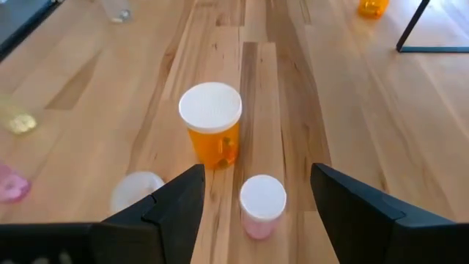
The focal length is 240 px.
**Which horizontal side of the robot's hand does the wide orange bottle @ (x=209, y=124) occupy in the photo?**
Left

**vertically in the picture, does the small pink bottle @ (x=262, y=204) go down or up to reach the wide orange bottle @ (x=209, y=124)?**
Up

